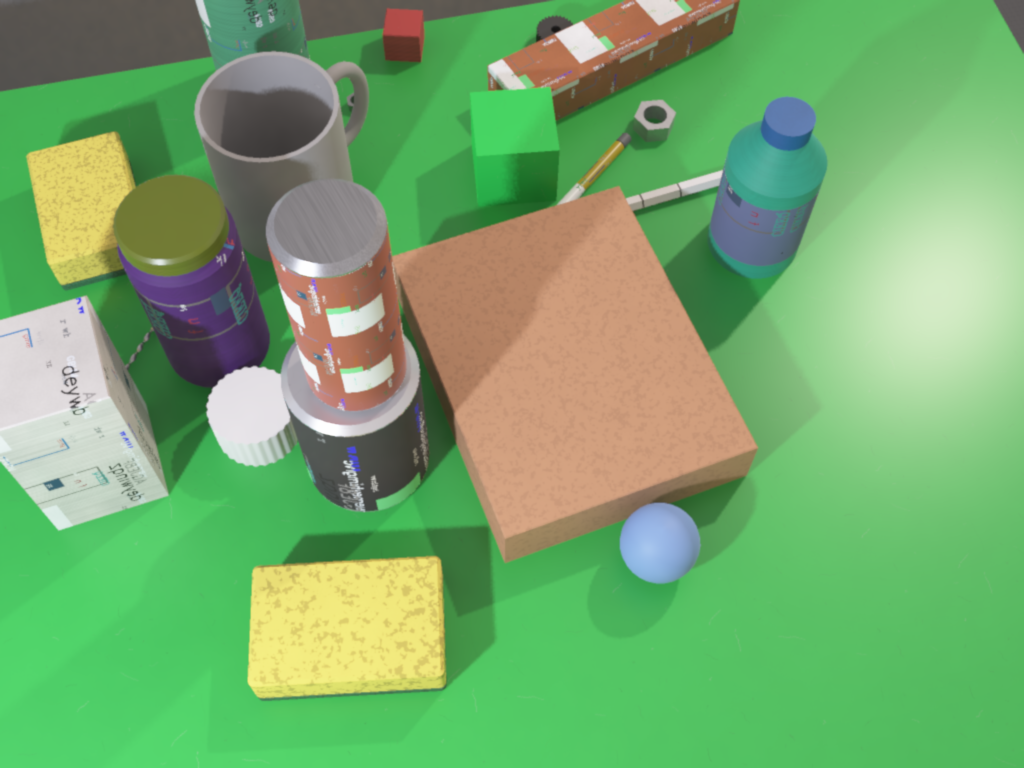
Where along the depth axis is the can seen at <339, 291>, counting from the camera?
a: 228.2 centimetres
b: 111.2 centimetres
c: 54.2 centimetres
c
Depth reading at the cap seen at <251, 417>?
a: 103.4 centimetres
b: 205.6 centimetres
c: 73.3 centimetres
d: 145.8 centimetres
c
What's the camera's distance to the spot at <144, 13>?
a: 228.2 centimetres
b: 818.6 centimetres
c: 432.2 centimetres
d: 120.5 centimetres
d
The mug seen at <275, 124> is how far from the camera?
a: 133.0 centimetres
b: 82.5 centimetres
b
What is the distance between the camera and the sponge seen at <347, 629>?
a: 46.8 centimetres
b: 66.9 centimetres
b
